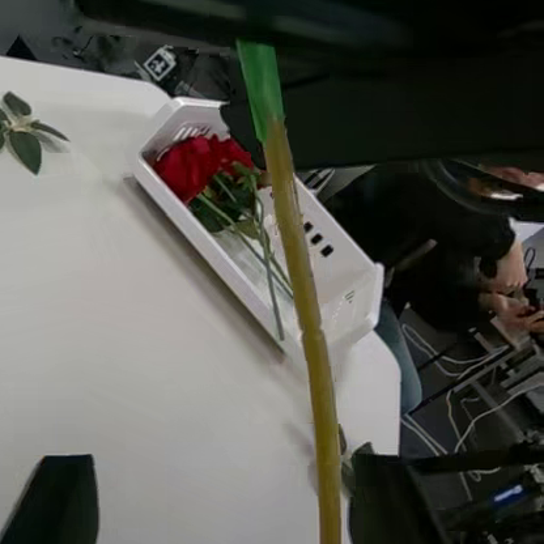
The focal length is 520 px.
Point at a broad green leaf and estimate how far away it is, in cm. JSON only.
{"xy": [28, 149], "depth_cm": 53.6}
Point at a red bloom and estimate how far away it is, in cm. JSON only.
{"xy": [187, 169], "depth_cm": 64.9}
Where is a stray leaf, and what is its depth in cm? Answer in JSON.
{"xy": [13, 102], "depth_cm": 57.6}
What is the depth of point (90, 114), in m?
0.711
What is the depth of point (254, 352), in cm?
59.5
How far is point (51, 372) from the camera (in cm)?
37.2
